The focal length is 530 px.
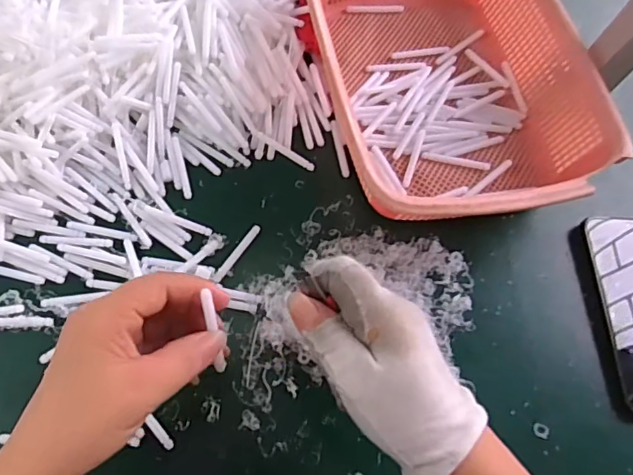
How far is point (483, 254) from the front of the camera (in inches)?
17.95

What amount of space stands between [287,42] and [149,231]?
0.224 meters

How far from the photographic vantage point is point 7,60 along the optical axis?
41.0 centimetres

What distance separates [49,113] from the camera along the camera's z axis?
0.417 m

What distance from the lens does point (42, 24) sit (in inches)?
16.69

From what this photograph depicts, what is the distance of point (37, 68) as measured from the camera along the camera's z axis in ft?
1.374

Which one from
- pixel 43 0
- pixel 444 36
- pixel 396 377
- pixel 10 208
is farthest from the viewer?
pixel 444 36

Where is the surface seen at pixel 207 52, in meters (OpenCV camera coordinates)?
(-0.099, -0.167, 0.463)

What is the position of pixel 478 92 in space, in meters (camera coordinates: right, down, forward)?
(0.152, -0.139, 0.518)

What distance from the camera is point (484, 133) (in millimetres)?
498

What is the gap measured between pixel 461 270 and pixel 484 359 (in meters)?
0.071

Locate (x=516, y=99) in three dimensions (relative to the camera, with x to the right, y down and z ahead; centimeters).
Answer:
(18.7, -13.2, 51.9)

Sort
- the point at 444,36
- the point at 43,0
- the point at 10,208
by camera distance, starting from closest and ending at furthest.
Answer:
the point at 10,208
the point at 43,0
the point at 444,36

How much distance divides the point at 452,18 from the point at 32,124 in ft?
1.353

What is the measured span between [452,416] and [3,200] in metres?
0.364

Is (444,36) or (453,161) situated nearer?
(453,161)

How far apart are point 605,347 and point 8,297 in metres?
0.460

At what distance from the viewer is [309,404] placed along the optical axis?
0.390 m

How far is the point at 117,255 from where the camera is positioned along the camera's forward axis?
412 millimetres

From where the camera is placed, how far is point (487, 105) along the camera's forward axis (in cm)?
51.0

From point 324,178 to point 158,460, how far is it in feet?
0.853

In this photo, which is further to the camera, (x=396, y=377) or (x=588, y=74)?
(x=588, y=74)
